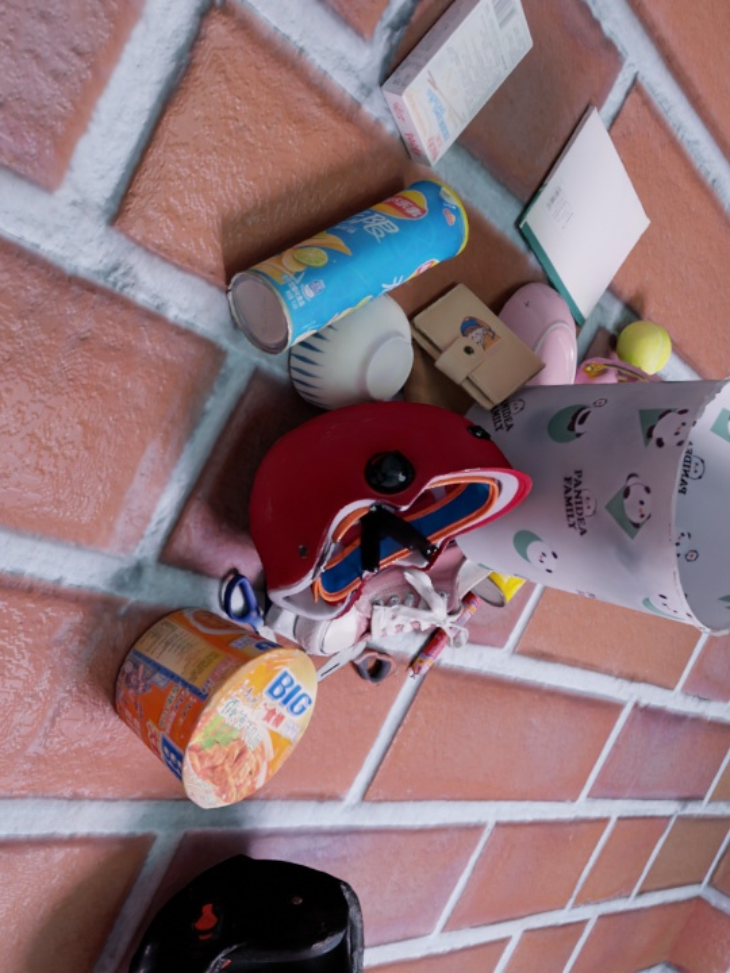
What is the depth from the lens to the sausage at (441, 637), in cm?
144.1
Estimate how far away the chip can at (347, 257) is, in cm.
100.6
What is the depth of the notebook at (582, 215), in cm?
131.6
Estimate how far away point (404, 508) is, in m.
0.98
